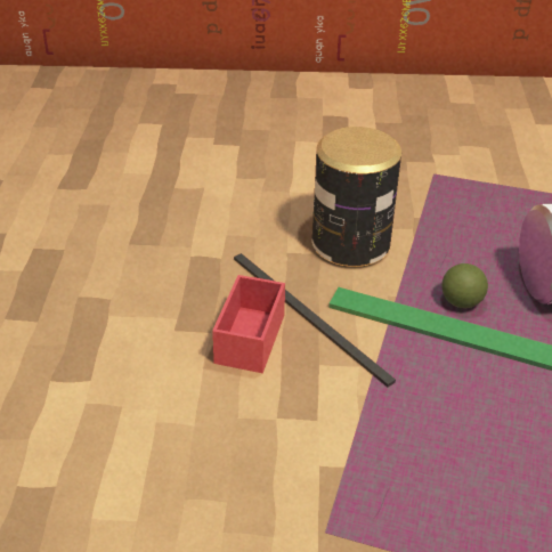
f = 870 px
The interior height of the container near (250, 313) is 3.4 centimeters.
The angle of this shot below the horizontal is 40 deg.
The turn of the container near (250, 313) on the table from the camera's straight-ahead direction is 14 deg.
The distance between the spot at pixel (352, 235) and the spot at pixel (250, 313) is 11.6 centimeters.
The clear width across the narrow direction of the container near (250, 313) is 3.6 centimeters.
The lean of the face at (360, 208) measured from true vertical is 0 deg.
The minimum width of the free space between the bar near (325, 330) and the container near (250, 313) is 1.1 centimeters.
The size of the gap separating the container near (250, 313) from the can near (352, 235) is 8.2 centimeters.
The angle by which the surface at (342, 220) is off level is 90 deg.
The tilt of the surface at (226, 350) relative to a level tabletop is 90 deg.
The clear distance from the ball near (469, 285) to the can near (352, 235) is 6.6 centimeters.
